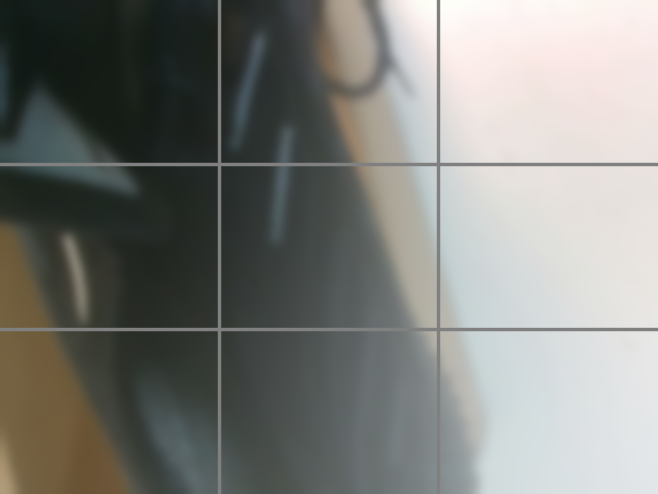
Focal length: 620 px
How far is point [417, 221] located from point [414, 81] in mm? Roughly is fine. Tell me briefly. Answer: About 81 millimetres.
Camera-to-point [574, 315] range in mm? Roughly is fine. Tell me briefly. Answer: Maybe 344 millimetres.
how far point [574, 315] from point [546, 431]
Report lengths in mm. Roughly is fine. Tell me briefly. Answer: approx 70 millimetres
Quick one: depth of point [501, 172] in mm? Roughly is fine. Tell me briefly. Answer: Approximately 348 millimetres.
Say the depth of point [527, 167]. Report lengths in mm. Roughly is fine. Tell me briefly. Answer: The depth is 343 millimetres.
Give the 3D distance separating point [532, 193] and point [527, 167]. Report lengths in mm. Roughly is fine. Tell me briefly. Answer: Estimated: 15 millimetres.
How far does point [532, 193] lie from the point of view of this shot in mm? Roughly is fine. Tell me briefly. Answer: It's about 344 millimetres away.
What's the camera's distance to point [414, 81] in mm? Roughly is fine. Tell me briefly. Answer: 358 millimetres.
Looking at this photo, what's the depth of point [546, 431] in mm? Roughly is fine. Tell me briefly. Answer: Approximately 355 millimetres.
